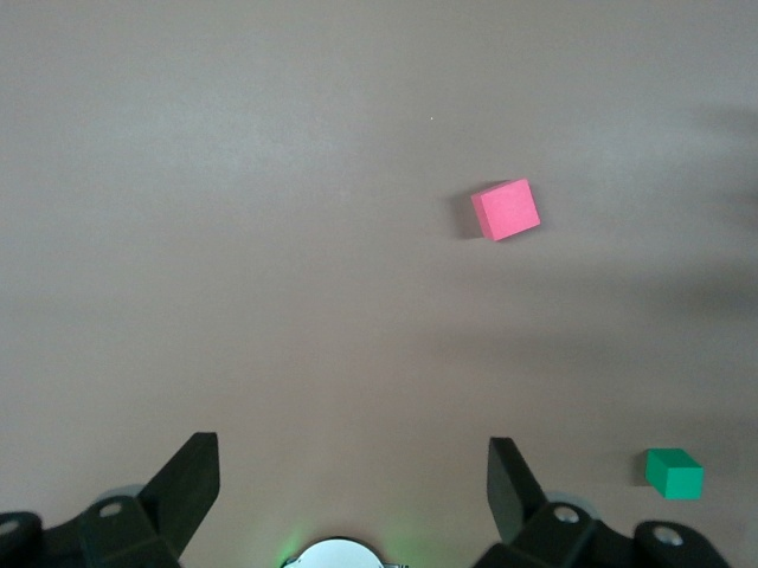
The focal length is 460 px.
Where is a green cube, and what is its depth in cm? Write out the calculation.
Location: (672, 472)
Edge pixels: (674, 449), (674, 498)
Span in pixels = 498 − 449 = 49 px
Physical span ≈ 6.9 cm
Distance from the camera = focal length × physical span ÷ span in pixels = 460 × 6.9 ÷ 49 = 64.8 cm
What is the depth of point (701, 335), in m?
0.645
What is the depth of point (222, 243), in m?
0.627
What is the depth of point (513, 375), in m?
0.660
